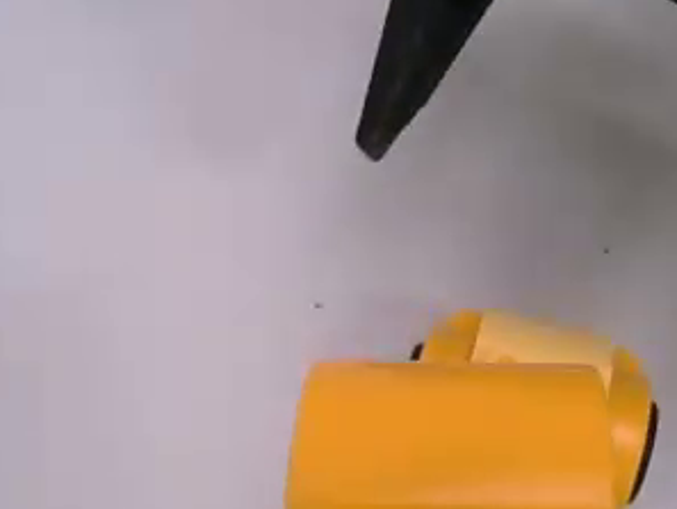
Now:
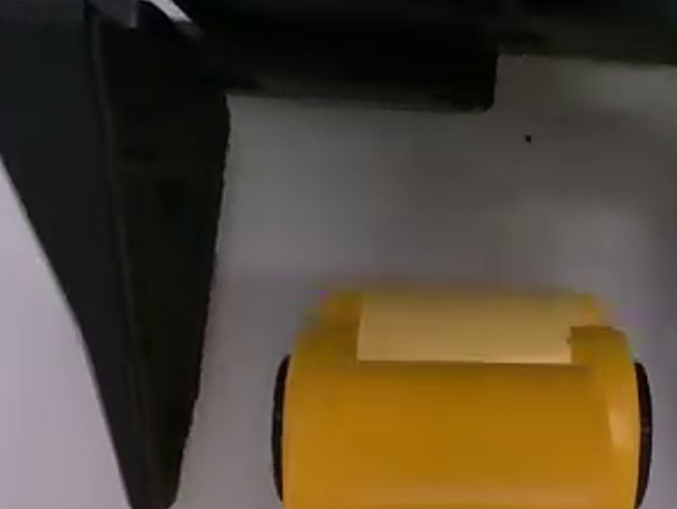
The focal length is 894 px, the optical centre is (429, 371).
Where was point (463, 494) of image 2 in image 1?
moved
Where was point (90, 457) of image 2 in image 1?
[257, 388]
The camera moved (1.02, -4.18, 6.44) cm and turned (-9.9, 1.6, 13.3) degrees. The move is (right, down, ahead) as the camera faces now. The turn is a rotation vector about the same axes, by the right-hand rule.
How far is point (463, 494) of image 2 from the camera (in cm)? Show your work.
Match in image 1: it moved, so can't triangulate
Estimated depth ≈ 8.5 cm
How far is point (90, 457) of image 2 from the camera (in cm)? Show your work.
Match in image 1: (257, 388)
Lens distortion: small
Corrected for the turn = (257, 388) rotated by (9.9, -1.6, -13.3) degrees = (220, 276)
Shift in y = 276 - 457 = -181 px
Pixels from centre = 276 - 371 = -95 px
Depth = (focal length × move down - pixels from centre × move ahead) / shift = (894 × (-4.18) - (-95) × 6.44) / (-181) = (-3736.92 - (-611.8)) / (-181) = -3125.12 / (-181) = 17.3 cm
